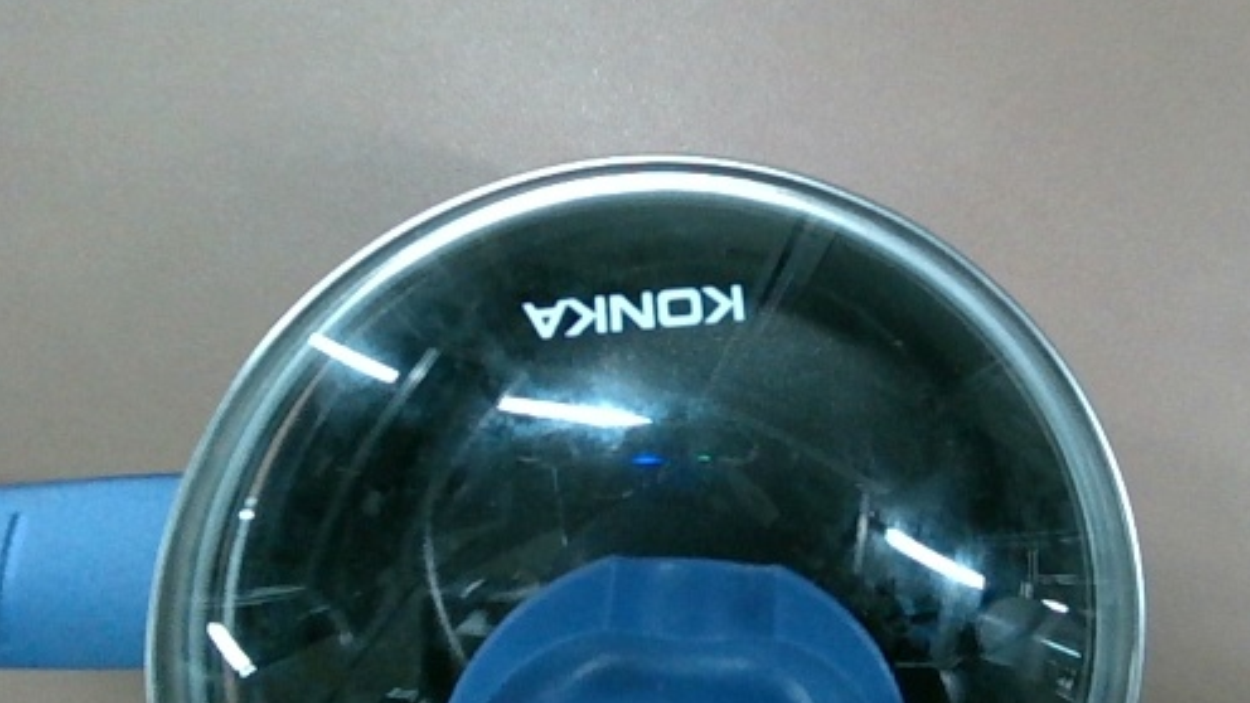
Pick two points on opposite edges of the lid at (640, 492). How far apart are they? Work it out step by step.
True span ≈ 16.0 cm
Opposite edges: (179, 502), (1119, 483)
Span in pixels = √((1119 − 179)² + (502 − 483)²) = 940 px
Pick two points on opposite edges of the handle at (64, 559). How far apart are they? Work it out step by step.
True span ≈ 3.8 cm
Opposite edges: (64, 482), (64, 666)
Span in pixels = 666 − 482 = 184 px
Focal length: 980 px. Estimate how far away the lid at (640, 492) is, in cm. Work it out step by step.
Distance from the camera = focal length × true span / span in pixels = 980 × 16.0 / 940 = 16.7 cm
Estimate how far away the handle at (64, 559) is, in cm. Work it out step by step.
Distance from the camera = focal length × true span / span in pixels = 980 × 3.8 / 184 = 20.2 cm
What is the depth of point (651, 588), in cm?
12.5
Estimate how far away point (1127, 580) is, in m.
0.176
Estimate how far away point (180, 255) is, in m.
0.255
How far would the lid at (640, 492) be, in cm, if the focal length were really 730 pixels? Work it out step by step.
Distance from the camera = focal length × true span / span in pixels = 730 × 16.0 / 940 = 12.4 cm
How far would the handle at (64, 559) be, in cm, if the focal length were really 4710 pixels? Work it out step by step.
Distance from the camera = focal length × true span / span in pixels = 4710 × 3.8 / 184 = 97.3 cm
